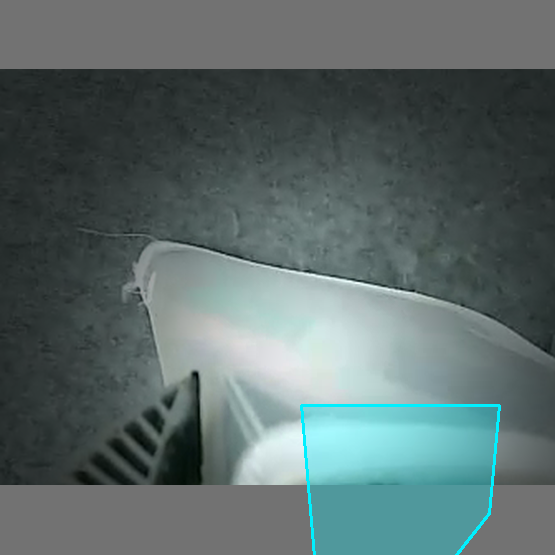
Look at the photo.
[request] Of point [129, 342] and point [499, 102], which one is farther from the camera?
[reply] point [499, 102]
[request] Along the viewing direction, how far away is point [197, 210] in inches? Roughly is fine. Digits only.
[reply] 13
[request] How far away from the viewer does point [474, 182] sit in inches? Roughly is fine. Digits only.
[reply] 14
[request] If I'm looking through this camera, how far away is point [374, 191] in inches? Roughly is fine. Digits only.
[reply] 14
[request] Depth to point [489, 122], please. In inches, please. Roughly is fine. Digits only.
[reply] 14
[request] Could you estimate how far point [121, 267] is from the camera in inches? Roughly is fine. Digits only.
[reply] 13
